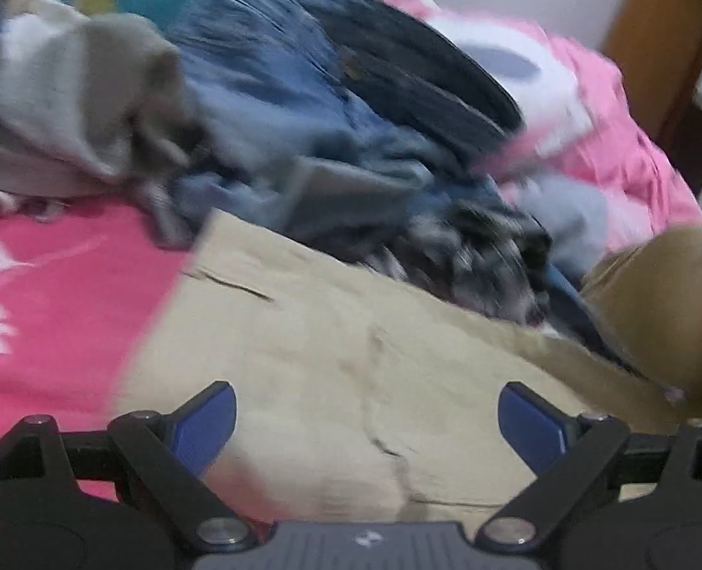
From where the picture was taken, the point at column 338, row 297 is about 29.9 cm away.
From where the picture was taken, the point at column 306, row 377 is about 23.3 cm away.
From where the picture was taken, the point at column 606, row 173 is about 75.0 cm away.
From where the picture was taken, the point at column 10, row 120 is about 23.8 cm away.
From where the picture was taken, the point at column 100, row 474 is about 8.5 cm away.
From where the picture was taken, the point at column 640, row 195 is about 91.3 cm away.
